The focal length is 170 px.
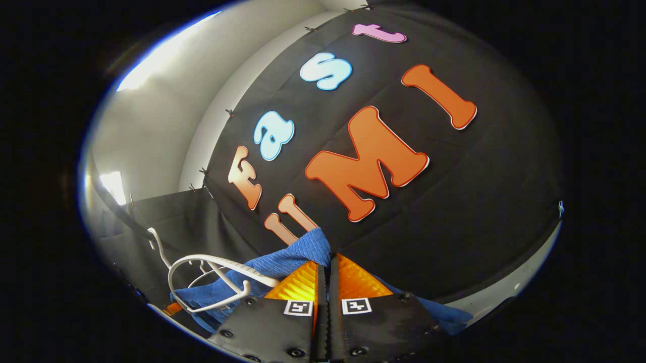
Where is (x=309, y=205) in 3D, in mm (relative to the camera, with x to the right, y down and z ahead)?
(-61, 96, 654)

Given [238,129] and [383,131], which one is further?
[238,129]

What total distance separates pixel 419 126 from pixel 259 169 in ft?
2.308

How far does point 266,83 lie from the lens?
68.3 cm

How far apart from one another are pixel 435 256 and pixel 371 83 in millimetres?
840

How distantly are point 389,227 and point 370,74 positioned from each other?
67.6 cm

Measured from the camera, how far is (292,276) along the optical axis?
99mm

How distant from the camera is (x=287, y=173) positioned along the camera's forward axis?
668mm

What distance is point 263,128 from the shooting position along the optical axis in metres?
0.700

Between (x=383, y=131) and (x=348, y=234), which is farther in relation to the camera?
(x=348, y=234)

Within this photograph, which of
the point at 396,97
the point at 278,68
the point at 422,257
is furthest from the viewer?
the point at 278,68

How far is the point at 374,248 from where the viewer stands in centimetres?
60.3

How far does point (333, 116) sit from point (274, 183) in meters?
0.404

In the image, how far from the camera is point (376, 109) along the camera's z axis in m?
0.493

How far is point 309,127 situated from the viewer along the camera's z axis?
23.85 inches

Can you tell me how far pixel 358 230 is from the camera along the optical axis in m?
0.610

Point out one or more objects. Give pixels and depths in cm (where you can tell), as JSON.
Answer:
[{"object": "blue garment", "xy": [282, 262], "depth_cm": 13.5}, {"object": "white hanger", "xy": [212, 269]}]

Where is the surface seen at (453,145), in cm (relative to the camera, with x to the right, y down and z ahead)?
(45.0, -15.8, 41.7)
